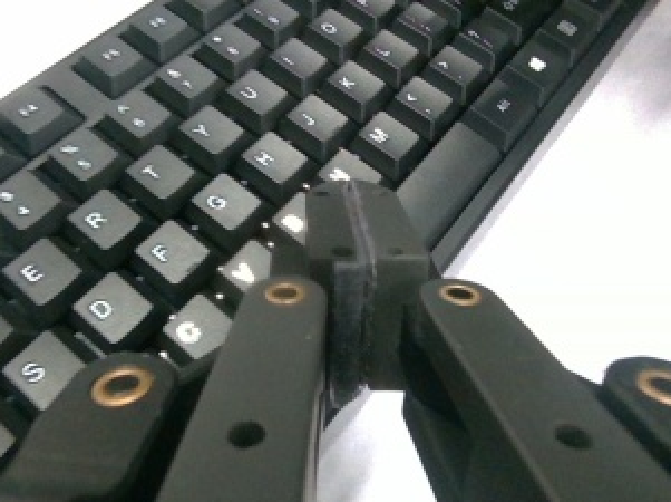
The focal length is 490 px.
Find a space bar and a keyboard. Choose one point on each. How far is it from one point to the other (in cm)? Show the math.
Space bar: at (444, 181), depth ≈ 13.6 cm
Keyboard: at (63, 239), depth ≈ 12.1 cm
Difference across the image ≈ 10.1 cm
Depth difference = 13.6 - 12.1 = 1.5 cm
Distance = √(difference across the image² + depth difference²) = √(10.1² + 1.5²) = 10.2 cm
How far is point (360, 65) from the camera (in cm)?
15.5
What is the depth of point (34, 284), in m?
0.11
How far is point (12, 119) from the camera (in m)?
0.13
